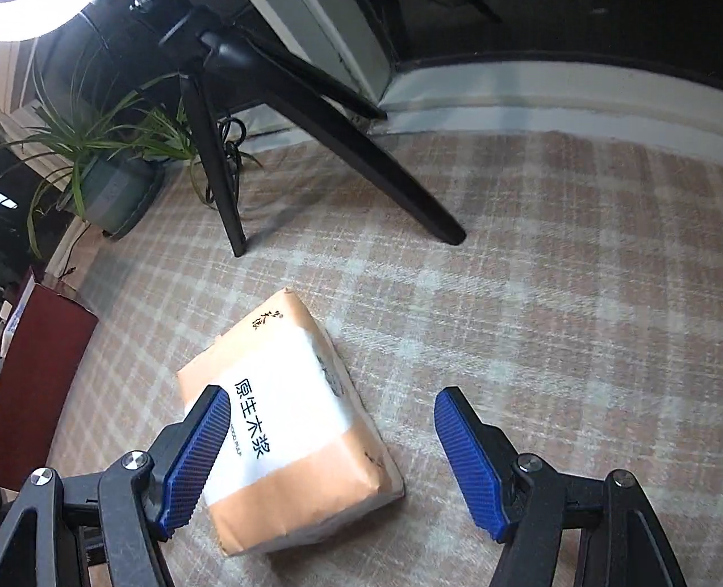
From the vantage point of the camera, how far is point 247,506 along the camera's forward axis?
11.8 centimetres

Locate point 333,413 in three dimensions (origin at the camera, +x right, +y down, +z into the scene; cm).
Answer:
(-1.0, 4.5, 12.6)

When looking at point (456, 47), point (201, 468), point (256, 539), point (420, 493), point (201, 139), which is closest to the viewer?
point (201, 468)

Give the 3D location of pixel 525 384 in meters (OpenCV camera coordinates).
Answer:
(0.073, 0.039, 0.139)

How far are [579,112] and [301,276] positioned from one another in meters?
0.227

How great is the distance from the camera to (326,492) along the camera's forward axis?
0.109 meters

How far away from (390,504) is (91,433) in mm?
321

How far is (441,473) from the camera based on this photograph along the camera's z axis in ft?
0.447

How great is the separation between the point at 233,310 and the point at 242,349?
3.72 inches

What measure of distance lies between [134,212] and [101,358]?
0.228 meters

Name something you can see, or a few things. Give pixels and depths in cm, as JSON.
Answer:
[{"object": "dark red box", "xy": [46, 370], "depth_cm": 30.0}, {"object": "potted plant", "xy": [114, 177], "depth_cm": 38.0}, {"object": "black tripod", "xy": [318, 132], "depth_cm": 15.2}]

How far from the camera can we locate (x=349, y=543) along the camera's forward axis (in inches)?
5.28

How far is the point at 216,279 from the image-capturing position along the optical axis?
269 mm

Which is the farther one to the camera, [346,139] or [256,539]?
[346,139]

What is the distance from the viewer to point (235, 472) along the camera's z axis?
0.128 meters

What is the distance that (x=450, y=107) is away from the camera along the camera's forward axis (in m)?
0.239

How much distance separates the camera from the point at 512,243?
0.567 feet
